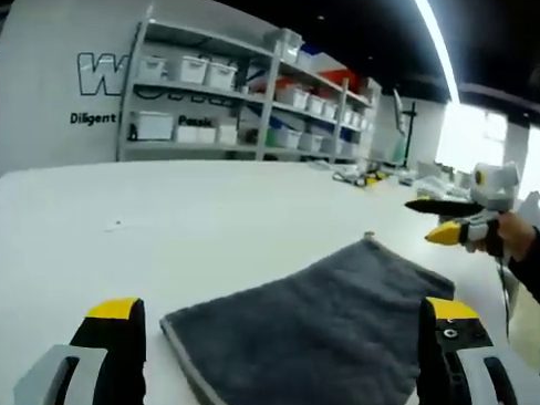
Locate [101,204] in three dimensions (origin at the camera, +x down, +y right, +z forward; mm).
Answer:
(5, -366, 413)

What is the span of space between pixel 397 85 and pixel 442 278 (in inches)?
225.23

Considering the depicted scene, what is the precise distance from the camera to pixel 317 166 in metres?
1.367

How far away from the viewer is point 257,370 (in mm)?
142

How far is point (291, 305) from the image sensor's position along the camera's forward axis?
0.218m

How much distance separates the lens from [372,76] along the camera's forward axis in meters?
4.226

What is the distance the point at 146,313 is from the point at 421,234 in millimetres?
649

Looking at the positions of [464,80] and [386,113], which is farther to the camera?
[386,113]

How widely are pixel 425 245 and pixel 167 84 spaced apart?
2066 millimetres

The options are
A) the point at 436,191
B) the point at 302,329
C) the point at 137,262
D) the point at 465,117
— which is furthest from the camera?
the point at 465,117

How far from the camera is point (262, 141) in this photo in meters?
2.596

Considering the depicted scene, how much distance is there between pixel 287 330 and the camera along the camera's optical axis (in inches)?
7.33

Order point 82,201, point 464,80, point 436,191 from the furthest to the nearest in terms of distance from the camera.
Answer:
point 464,80, point 436,191, point 82,201

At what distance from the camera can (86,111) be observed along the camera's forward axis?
5.482 feet

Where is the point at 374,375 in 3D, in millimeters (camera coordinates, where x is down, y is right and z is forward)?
(140, 82, 137)

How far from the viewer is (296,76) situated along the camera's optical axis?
293.5cm

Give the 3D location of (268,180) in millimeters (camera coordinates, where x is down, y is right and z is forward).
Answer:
(-79, -6, 860)

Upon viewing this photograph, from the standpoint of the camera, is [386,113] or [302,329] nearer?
[302,329]

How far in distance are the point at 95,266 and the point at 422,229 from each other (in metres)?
0.762

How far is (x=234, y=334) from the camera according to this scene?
0.572 feet

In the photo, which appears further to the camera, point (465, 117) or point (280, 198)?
point (465, 117)

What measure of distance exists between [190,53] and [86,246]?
8.511 ft

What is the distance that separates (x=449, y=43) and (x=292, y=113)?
2.841 metres
